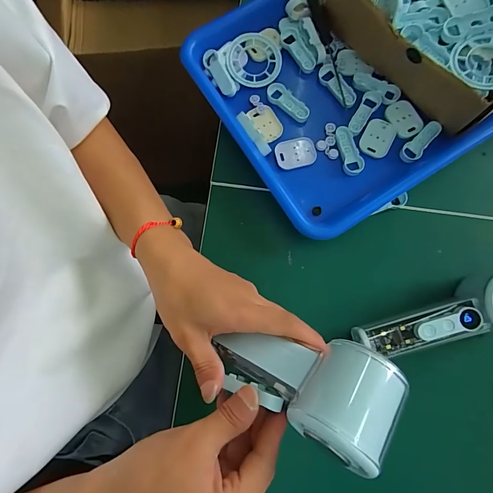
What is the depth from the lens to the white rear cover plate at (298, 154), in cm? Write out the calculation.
Edges: (275, 159), (315, 149)
Real size across the view: about 4.2 cm
Size in pixels = sqrt((315 - 275)^2 + (159 - 149)^2) = 41 px
Focal length: about 330 px
Distance = focal length * real size / size in pixels = 330 * 4.2 / 41 = 33.8 cm
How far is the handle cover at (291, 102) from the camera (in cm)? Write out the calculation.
Edges: (267, 87), (308, 116)
Real size across the view: about 5.2 cm
Size in pixels = sqrt((308 - 267)^2 + (116 - 87)^2) = 50 px
Distance = focal length * real size / size in pixels = 330 * 5.2 / 50 = 34.3 cm
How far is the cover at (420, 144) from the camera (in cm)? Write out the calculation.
Edges: (402, 160), (439, 123)
Real size across the view: about 5.1 cm
Size in pixels = sqrt((439 - 402)^2 + (160 - 123)^2) = 52 px
Distance = focal length * real size / size in pixels = 330 * 5.1 / 52 = 32.4 cm
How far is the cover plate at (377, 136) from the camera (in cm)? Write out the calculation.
Edges: (385, 120), (368, 155)
Real size across the view: about 3.9 cm
Size in pixels = sqrt((385 - 368)^2 + (155 - 120)^2) = 39 px
Distance = focal length * real size / size in pixels = 330 * 3.9 / 39 = 33.0 cm
